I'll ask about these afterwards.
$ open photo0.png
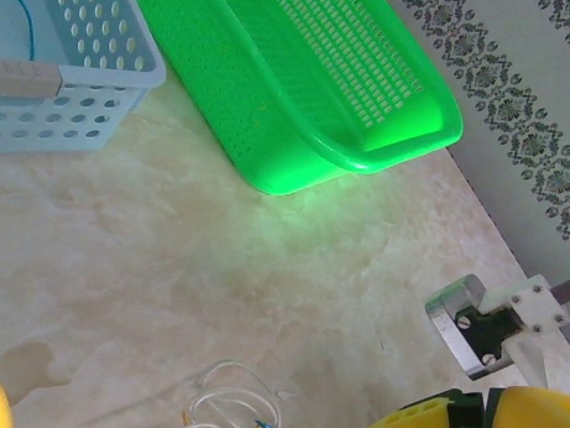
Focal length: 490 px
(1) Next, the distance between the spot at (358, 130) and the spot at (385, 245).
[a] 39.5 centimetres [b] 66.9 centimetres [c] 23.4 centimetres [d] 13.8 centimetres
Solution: [d]
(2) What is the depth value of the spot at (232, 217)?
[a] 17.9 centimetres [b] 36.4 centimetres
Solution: [b]
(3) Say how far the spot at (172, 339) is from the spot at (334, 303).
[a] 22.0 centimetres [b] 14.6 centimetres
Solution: [b]
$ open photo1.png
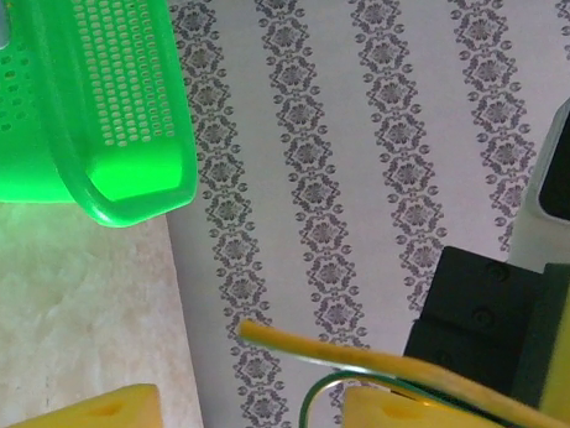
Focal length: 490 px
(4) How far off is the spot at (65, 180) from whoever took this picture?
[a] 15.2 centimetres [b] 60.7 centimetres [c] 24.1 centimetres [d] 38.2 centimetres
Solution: [c]
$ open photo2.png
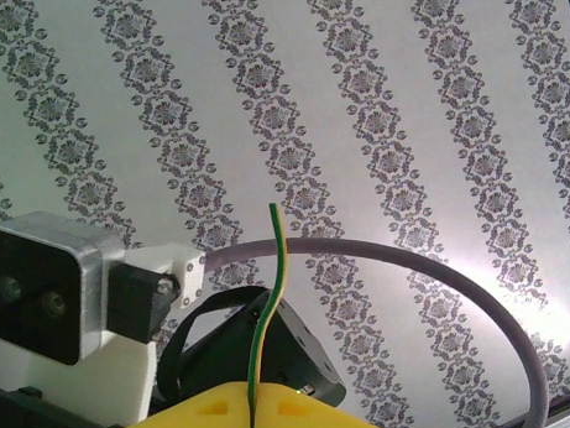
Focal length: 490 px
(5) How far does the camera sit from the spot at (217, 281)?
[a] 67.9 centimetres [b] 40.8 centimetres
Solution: [a]
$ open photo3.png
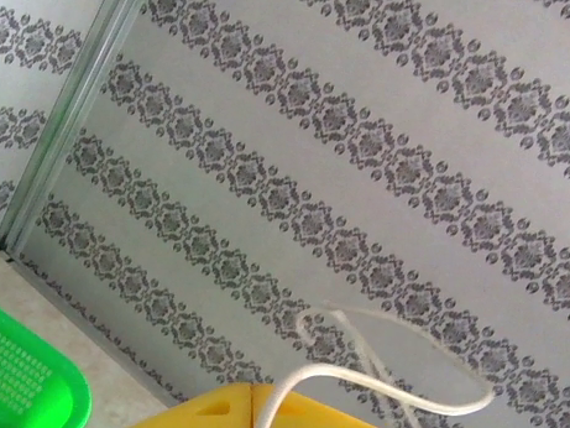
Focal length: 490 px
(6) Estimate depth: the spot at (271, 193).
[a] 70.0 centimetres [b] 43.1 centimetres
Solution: [a]
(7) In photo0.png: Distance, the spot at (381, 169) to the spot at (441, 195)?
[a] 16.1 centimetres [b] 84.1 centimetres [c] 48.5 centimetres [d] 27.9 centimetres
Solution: [d]
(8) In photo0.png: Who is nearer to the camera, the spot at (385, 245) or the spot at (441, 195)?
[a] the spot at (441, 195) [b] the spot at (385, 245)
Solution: [b]
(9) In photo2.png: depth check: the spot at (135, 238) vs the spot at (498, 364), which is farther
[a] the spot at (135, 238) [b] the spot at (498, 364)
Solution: [b]
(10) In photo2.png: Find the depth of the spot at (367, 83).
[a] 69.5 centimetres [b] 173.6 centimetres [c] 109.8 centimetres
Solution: [a]
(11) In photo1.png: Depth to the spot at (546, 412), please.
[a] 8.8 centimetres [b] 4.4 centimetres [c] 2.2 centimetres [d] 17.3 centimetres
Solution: [a]
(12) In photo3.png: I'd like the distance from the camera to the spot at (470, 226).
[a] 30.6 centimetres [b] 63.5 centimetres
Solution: [b]
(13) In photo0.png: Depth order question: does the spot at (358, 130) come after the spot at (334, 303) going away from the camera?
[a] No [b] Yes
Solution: [b]
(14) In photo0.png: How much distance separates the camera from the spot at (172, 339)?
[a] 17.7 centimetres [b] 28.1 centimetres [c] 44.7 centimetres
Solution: [b]
